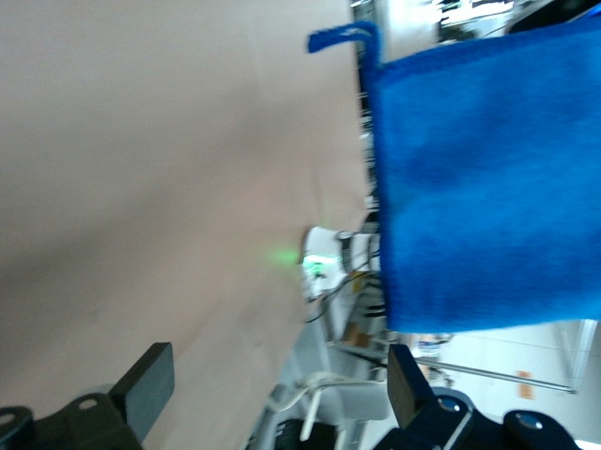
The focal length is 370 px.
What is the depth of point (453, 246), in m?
0.208
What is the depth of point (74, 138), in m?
0.463
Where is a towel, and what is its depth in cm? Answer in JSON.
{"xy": [486, 124], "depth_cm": 19.3}
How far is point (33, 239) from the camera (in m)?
0.424
